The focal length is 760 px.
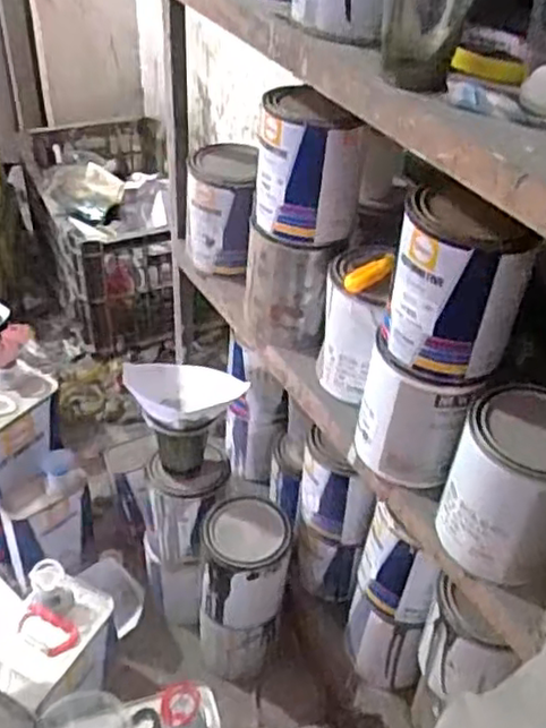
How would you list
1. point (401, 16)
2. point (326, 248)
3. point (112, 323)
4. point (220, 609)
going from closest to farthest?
point (401, 16), point (326, 248), point (220, 609), point (112, 323)

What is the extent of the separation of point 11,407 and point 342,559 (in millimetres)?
516

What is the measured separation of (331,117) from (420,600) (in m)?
0.51

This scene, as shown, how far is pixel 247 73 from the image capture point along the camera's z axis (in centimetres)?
157.2

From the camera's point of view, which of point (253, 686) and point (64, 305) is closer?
point (253, 686)

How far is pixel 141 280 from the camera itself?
1.53m

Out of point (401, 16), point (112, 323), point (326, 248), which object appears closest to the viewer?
point (401, 16)

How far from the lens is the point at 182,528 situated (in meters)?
1.01

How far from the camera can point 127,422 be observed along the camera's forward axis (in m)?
1.47

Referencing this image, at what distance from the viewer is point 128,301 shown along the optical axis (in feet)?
5.01

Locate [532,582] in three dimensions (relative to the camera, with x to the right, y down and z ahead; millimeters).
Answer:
(213, 179, 619)

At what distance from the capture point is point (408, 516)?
0.72 meters

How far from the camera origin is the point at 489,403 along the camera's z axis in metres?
0.62

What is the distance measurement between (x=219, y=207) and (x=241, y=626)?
533 mm

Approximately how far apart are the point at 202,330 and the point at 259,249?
849 mm

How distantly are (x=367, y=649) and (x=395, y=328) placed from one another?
0.46m

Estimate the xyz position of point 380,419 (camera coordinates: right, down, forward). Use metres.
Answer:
(0.099, 0.051, 0.697)

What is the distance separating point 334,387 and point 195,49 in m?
1.12

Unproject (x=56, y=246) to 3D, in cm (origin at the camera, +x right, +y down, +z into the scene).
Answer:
(-42.7, -23.3, 152.7)

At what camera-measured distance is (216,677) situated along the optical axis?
3.458 ft

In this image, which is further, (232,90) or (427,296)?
(232,90)

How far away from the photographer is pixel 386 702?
36.16 inches

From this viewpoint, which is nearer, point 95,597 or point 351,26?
point 351,26
